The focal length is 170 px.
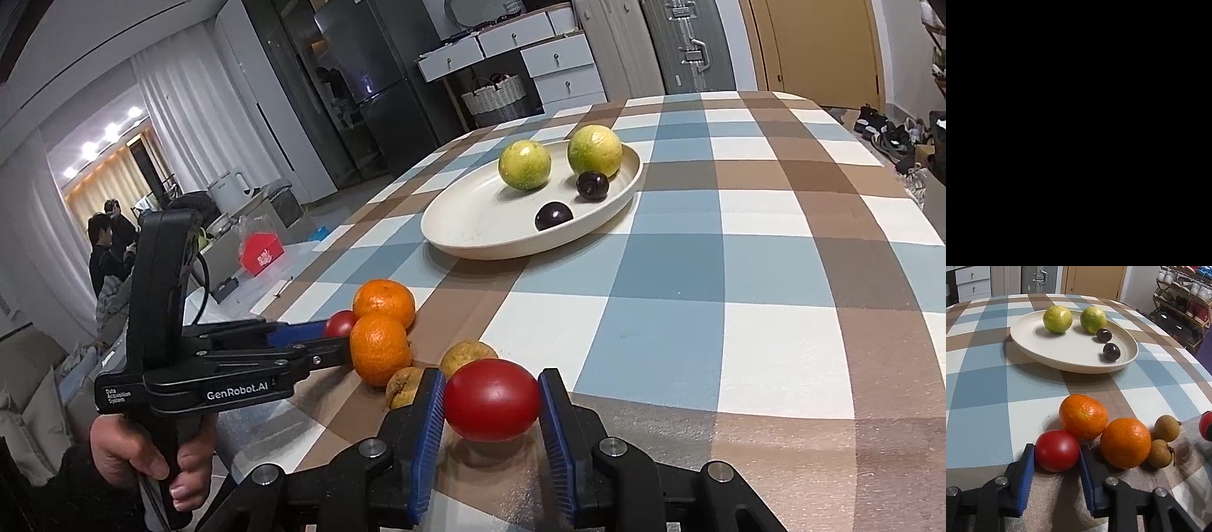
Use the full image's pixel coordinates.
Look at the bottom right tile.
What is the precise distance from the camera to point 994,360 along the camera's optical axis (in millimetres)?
199

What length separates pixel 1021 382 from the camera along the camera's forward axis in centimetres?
17.9

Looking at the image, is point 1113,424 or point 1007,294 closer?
point 1113,424

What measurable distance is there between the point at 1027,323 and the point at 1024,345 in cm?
6.7

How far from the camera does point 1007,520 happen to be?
0.086 m

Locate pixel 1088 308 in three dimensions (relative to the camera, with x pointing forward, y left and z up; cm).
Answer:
(26.8, -2.1, 16.3)

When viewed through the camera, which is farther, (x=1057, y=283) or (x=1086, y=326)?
(x=1057, y=283)

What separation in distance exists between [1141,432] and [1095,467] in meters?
0.045

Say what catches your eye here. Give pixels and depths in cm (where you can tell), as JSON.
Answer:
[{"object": "red tomato", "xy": [1057, 449], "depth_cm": 10.4}, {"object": "cream plate", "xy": [1075, 355], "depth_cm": 23.0}, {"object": "shoe rack", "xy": [1188, 299]}]

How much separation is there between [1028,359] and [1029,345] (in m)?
0.030

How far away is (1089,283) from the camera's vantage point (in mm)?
1929

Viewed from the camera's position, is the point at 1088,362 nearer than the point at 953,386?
No

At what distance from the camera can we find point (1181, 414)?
19.9cm

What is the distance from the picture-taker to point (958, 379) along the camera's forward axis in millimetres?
164

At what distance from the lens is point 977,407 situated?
0.144 m

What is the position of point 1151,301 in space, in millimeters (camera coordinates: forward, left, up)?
(1771, -997, 1277)

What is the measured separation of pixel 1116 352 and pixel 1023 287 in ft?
5.267

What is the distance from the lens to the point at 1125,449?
110mm
